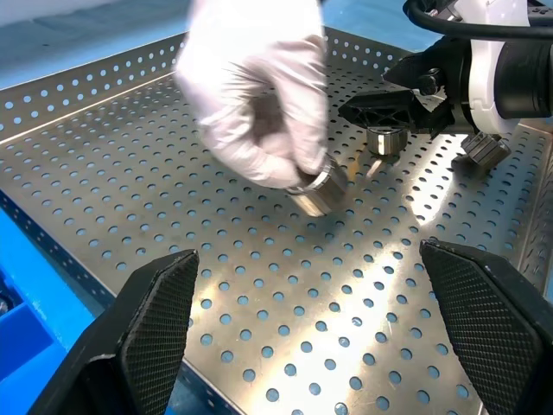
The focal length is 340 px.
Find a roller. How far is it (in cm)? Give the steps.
Location: (317, 193)
Endpoints: (301, 208), (345, 172)
Size in pixels = sqrt((345 - 301)**2 + (208 - 172)**2) = 57 px
Physical size ~ 3.7 cm
Distance from the camera = focal length * physical size / size in pixels = 340 * 3.7 / 57 = 22.1 cm
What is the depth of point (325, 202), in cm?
22.4
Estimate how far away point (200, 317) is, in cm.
19.5
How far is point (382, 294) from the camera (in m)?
0.212
